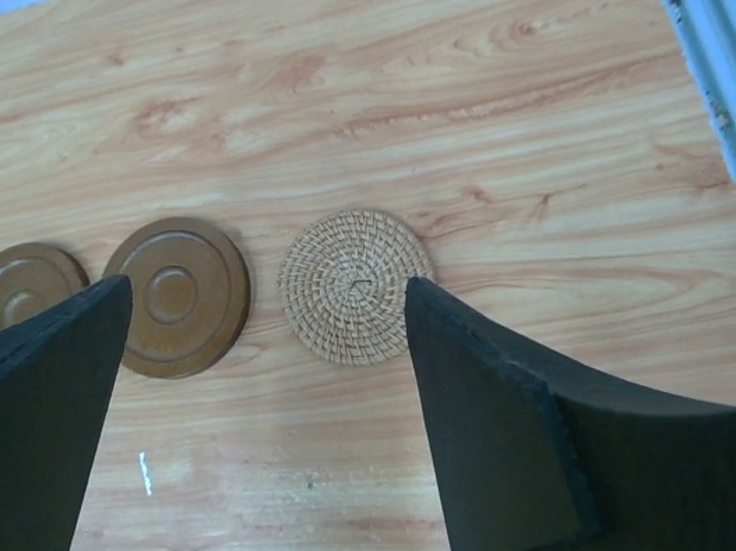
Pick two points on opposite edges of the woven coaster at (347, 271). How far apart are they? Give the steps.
True size: about 9.7 cm
Opposite edges: (325, 357), (377, 213)
Apparent size = sqrt((377 - 325)^2 + (357 - 213)^2) = 153 px
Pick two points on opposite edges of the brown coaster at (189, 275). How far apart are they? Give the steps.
True size: about 10.7 cm
Opposite edges: (165, 219), (196, 371)
Apparent size = sqrt((196 - 165)^2 + (371 - 219)^2) = 155 px
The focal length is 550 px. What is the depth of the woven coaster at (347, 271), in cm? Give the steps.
Depth = focal length * true size / apparent size = 550 * 9.7 / 153 = 34.9 cm
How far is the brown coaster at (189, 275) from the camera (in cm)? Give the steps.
Depth = focal length * true size / apparent size = 550 * 10.7 / 155 = 38.0 cm
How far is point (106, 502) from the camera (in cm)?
34.5
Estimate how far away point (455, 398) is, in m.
0.107
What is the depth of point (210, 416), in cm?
34.5
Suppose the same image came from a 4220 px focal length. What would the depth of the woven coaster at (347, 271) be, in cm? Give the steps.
Depth = focal length * true size / apparent size = 4220 * 9.7 / 153 = 267.5 cm
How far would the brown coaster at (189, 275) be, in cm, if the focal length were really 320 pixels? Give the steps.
Depth = focal length * true size / apparent size = 320 * 10.7 / 155 = 22.1 cm
